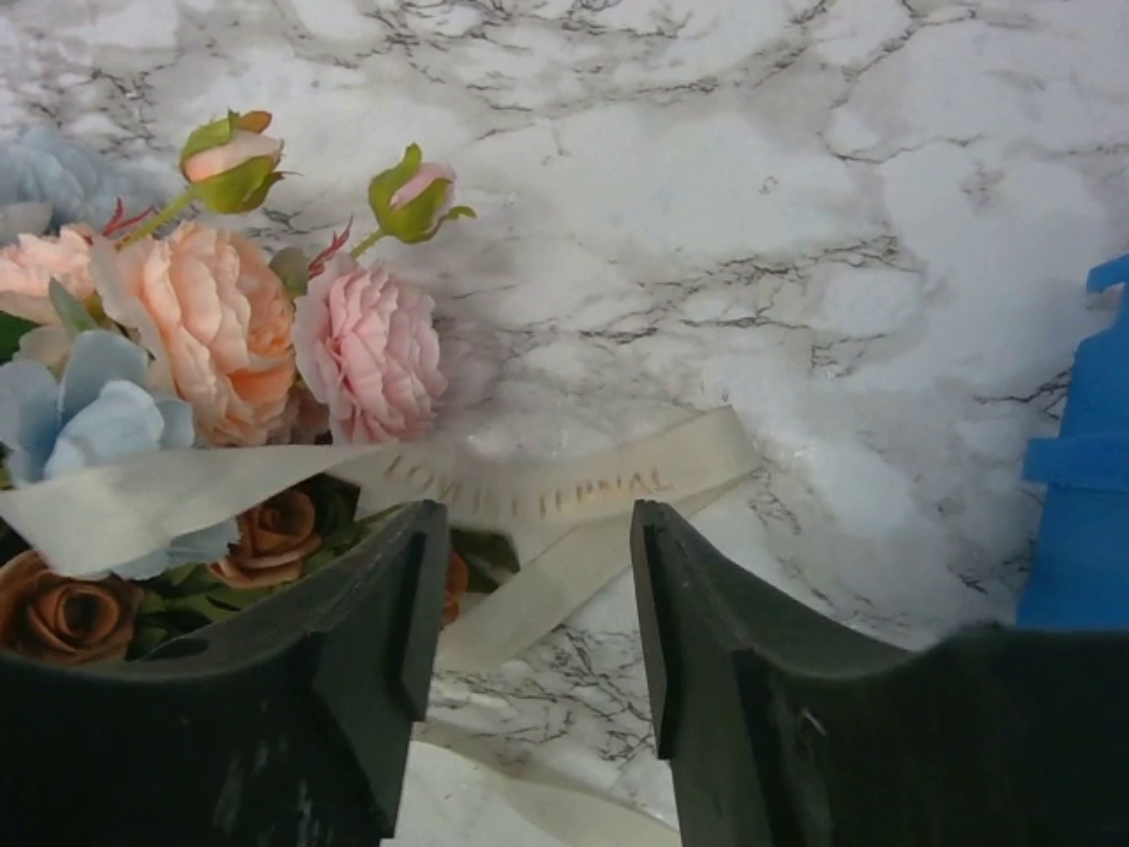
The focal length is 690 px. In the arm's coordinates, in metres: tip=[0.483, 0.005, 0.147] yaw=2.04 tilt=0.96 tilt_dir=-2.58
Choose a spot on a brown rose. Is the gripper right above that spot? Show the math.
Brown rose: at (276, 530)
Where the gripper would land: (601, 503)
Gap right in the picture ≈ -0.115 m
Gap up in the picture ≈ -0.008 m
Picture right, in the arm's axes = (cos(yaw), sin(yaw)) = (cos(2.04), sin(2.04)) = (-0.452, 0.892)
Picture up, in the arm's axes = (-sin(yaw), cos(yaw)) = (-0.892, -0.452)
Move = gap right · picture right + gap up · picture up = -0.115 · (-0.452, 0.892) + (-0.008) · (-0.892, -0.452) = (0.059, -0.099) m
Goal = tip + move = (0.483, 0.005) + (0.059, -0.099) = (0.542, -0.094) m
Length of the move = √(0.059² + (-0.099)²) = 0.115 m
Lined up (within 0.02 m)? 0.115 ≥ 0.02, so no
